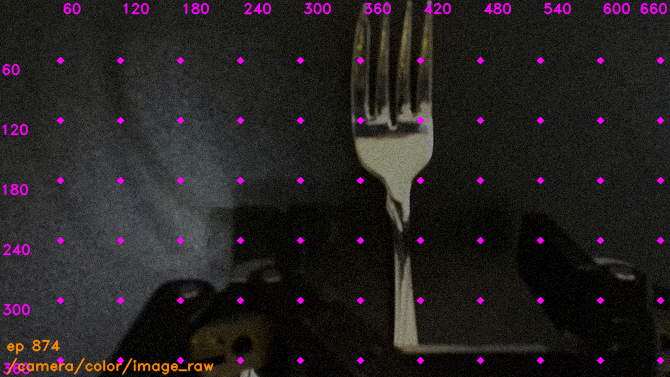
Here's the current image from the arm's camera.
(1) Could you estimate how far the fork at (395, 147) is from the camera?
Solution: 16.8 centimeters
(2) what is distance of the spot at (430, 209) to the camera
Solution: 17.4 centimeters
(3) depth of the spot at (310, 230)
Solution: 17.1 centimeters
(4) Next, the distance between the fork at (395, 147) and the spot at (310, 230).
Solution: 4.0 centimeters
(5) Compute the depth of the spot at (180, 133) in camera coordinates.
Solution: 16.4 centimeters
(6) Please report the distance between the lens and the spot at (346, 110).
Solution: 16.7 centimeters
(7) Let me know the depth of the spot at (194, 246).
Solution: 16.8 centimeters
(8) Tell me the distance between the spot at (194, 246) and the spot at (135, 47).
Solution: 6.8 centimeters
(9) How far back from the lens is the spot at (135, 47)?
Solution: 15.9 centimeters
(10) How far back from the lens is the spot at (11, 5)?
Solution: 15.5 centimeters
